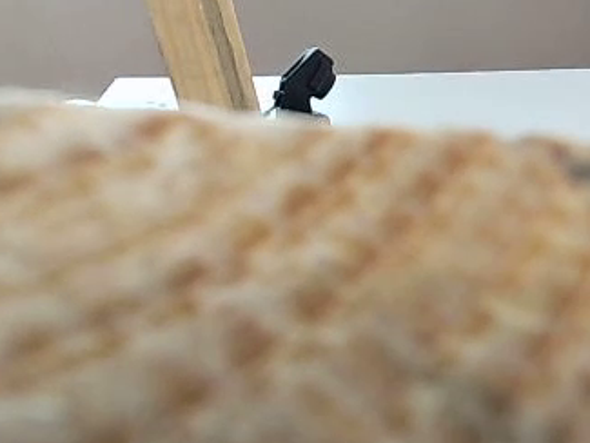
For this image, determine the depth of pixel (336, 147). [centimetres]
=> 6.7
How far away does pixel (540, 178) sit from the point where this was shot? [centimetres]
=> 6.7
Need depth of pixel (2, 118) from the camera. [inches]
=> 2.5
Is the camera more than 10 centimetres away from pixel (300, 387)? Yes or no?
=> no
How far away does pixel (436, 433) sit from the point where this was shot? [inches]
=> 2.0
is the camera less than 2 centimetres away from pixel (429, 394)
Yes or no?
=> no
